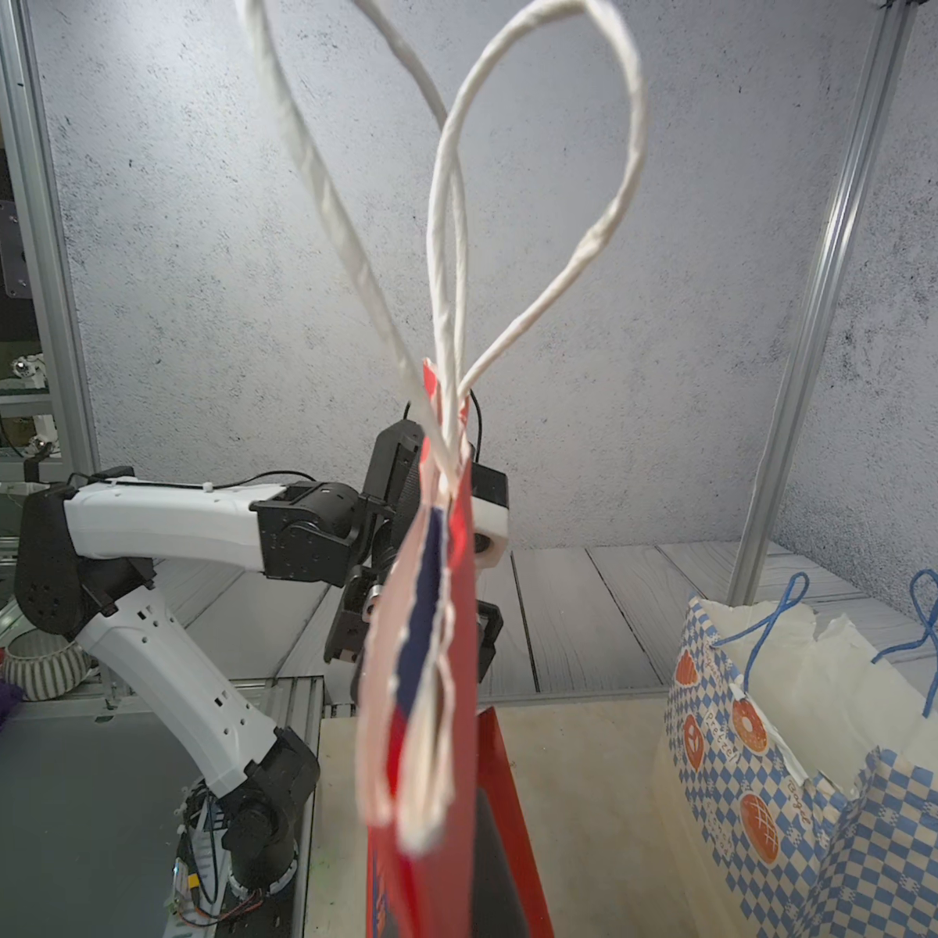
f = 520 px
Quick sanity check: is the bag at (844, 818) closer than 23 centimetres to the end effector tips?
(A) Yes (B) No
B

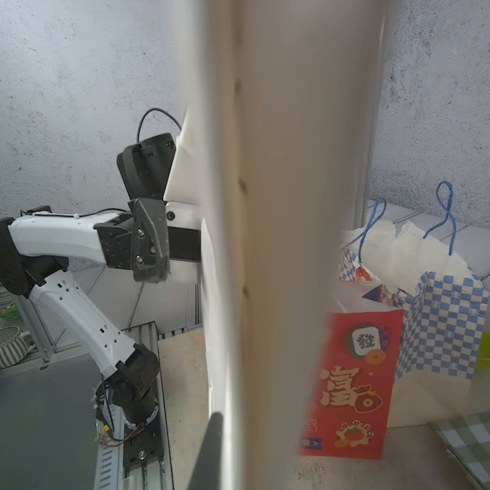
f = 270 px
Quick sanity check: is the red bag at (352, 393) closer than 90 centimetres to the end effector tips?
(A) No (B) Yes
B

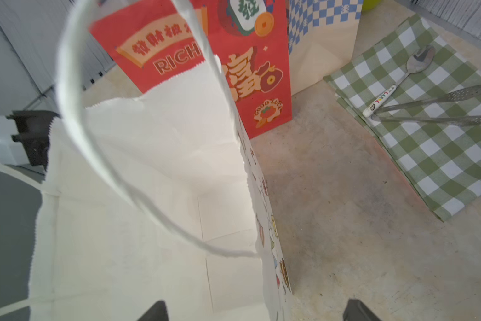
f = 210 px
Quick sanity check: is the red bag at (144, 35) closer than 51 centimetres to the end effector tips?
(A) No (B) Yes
B

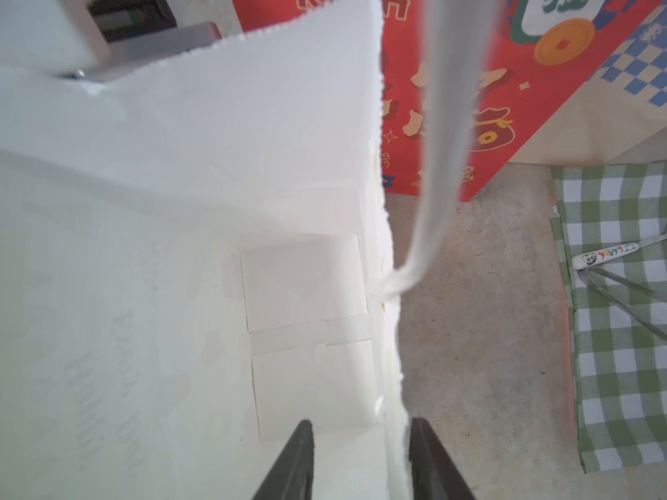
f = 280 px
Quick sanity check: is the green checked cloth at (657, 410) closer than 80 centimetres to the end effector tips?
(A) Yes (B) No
A

